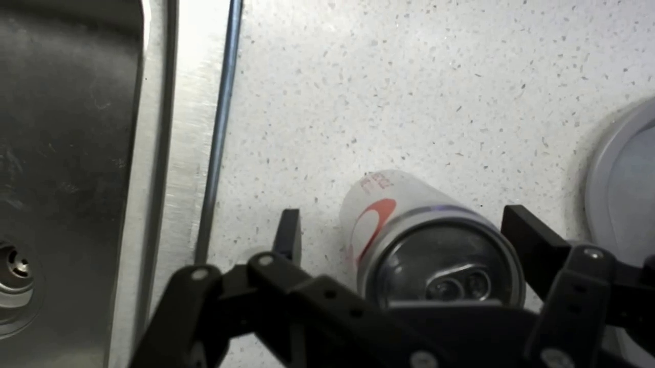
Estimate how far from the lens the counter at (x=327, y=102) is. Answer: It's roughly 0.215 m from the lens.
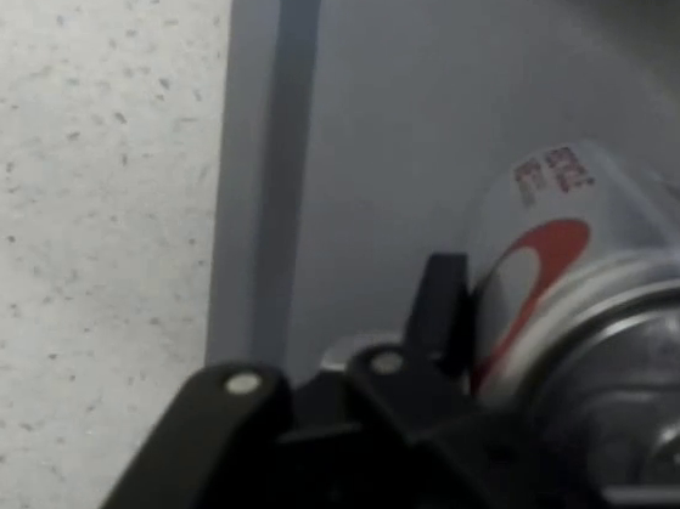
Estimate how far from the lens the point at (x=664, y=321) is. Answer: It's roughly 0.122 m from the lens.
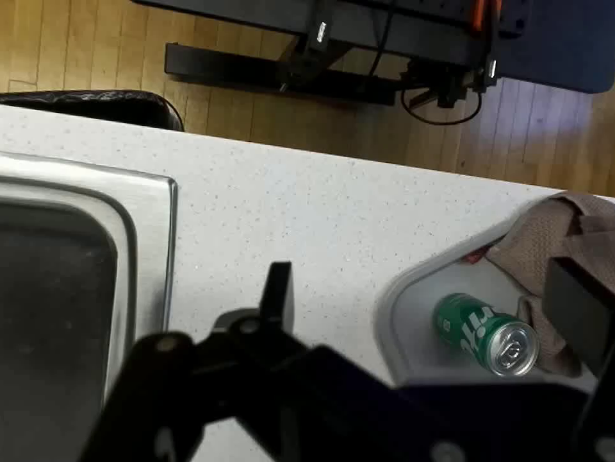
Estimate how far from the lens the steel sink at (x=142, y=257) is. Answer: It's roughly 0.443 m from the lens.
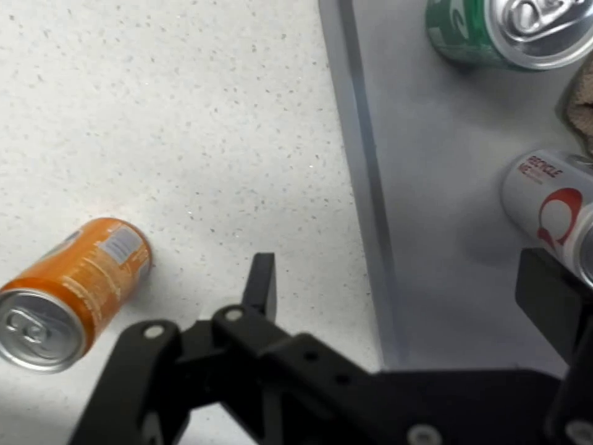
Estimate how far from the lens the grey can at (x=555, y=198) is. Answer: It's roughly 0.237 m from the lens.
